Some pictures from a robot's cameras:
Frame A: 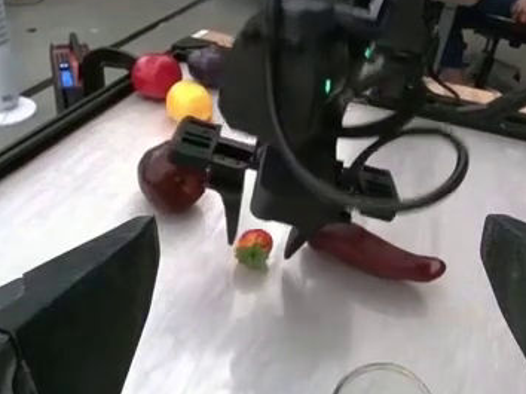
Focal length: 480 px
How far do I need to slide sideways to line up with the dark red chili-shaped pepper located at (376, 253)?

right 8 centimeters

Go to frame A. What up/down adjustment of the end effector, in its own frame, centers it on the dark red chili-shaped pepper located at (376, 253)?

down 17 centimeters

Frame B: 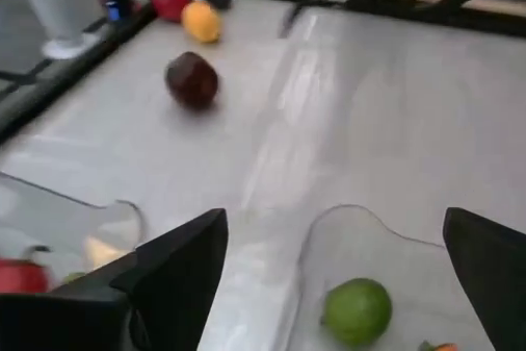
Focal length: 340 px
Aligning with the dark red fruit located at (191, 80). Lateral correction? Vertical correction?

left 15 centimeters, up 1 centimeter

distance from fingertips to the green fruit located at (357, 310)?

16 centimeters

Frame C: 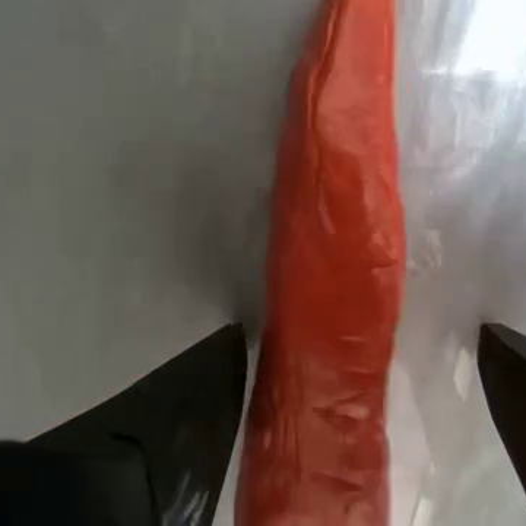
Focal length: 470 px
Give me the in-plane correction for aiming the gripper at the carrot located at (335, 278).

left 1 centimeter, up 2 centimeters

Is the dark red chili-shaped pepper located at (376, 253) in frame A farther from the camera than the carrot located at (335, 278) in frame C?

yep

